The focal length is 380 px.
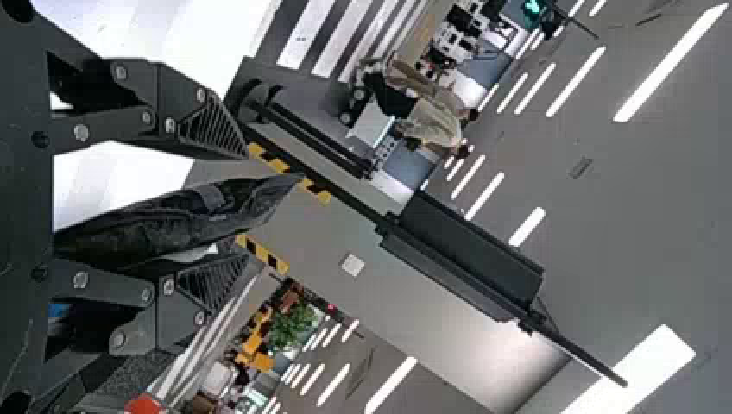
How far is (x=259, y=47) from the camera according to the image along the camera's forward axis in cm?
202.7

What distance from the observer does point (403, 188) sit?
933.5 centimetres

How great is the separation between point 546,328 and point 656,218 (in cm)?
149.5

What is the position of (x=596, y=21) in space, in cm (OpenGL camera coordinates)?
(372.6, 298.5, -601.0)

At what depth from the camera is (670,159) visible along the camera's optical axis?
2656 mm

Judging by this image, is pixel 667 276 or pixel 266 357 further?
pixel 266 357

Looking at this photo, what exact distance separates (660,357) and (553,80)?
5412 mm

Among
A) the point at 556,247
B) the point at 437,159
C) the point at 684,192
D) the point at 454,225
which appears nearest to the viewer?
the point at 454,225

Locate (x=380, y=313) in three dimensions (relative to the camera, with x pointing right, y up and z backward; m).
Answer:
(0.090, -0.709, -2.443)

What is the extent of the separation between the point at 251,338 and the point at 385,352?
3.13m

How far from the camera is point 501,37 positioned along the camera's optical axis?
27.148 ft

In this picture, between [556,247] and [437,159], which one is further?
[437,159]

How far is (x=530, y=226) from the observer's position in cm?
395.8

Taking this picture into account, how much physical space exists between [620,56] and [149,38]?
5563mm

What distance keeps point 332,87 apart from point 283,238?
1.87 meters

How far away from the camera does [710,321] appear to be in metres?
1.75

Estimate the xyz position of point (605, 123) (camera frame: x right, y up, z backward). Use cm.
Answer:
(247.4, 85.0, -385.2)

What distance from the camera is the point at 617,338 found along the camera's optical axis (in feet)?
7.04

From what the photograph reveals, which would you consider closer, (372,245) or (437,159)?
(372,245)

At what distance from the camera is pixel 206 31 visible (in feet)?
1.35

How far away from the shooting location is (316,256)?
7.934 feet

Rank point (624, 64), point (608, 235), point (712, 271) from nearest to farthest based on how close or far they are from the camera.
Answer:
point (712, 271) → point (608, 235) → point (624, 64)

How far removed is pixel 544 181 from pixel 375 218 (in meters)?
3.41
